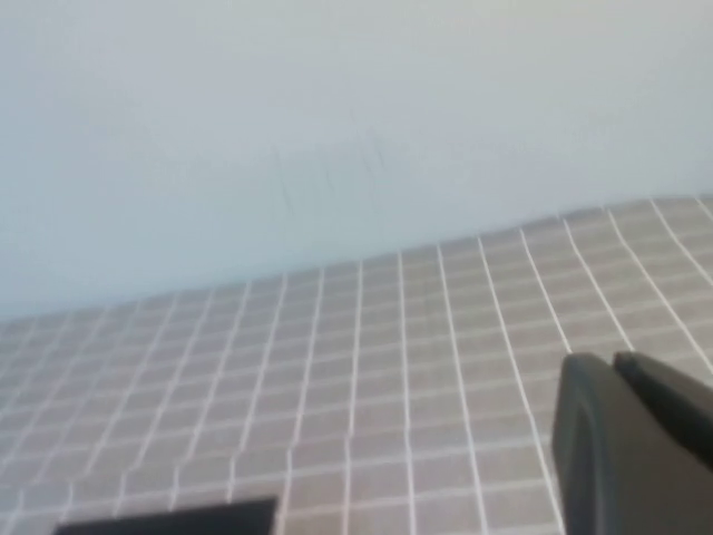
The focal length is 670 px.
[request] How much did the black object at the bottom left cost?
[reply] Can't tell from the photo.
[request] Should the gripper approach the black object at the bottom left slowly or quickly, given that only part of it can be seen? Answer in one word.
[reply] Slowly
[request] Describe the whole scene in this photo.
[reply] A greyish surface with a grid of pale lines, like tiles, stretches out in front of a plain, pale bluish-grey background. A black object is partly in view at the bottom left, and a dark, blurry shape juts in at the lower right. The picture is soft and slightly tilted.
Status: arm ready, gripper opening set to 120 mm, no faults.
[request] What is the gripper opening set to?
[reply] The gripper opening is set to 120 mm.
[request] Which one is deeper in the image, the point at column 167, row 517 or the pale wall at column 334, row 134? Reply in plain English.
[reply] My answer is the pale wall.
